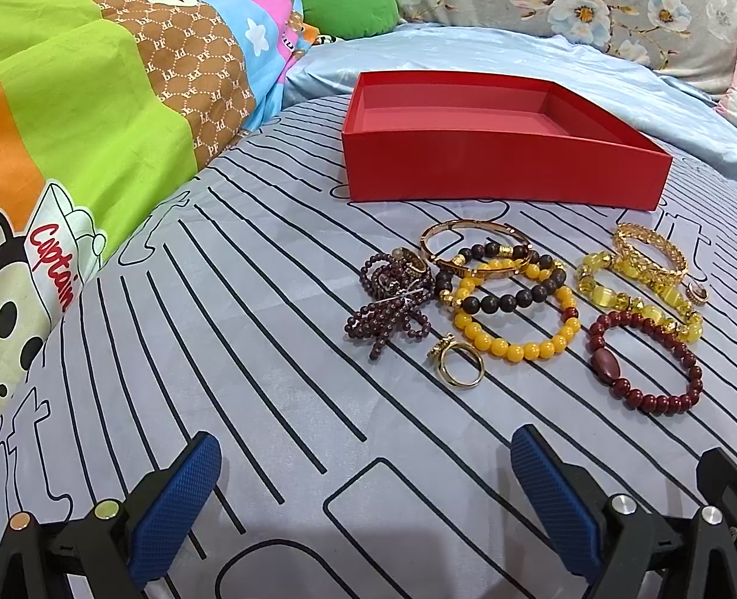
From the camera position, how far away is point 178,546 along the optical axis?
7.0 centimetres

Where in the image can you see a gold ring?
(459,360)

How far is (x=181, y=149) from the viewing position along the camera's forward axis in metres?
0.293

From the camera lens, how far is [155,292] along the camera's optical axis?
0.190 metres

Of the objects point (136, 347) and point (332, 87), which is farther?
point (332, 87)

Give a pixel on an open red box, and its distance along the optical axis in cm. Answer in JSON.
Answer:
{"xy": [505, 171], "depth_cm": 21.0}

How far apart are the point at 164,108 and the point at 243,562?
14.78 inches

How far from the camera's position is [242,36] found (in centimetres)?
36.1

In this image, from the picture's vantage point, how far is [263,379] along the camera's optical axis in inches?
5.73

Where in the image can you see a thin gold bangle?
(472, 236)

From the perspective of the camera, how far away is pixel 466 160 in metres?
0.206

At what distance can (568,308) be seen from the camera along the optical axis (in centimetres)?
15.4

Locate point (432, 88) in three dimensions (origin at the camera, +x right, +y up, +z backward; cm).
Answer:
(7.6, 24.9, -37.3)

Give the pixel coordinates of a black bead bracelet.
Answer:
(505, 283)

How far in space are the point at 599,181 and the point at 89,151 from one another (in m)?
0.405

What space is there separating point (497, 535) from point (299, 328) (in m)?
0.119

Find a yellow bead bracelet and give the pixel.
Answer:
(517, 319)

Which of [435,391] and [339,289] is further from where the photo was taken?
[339,289]

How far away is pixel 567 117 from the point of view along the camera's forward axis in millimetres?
330

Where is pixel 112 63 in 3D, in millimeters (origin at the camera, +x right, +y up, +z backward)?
(-234, 226, -220)

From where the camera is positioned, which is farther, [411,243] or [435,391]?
[411,243]

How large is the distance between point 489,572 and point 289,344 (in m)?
0.122
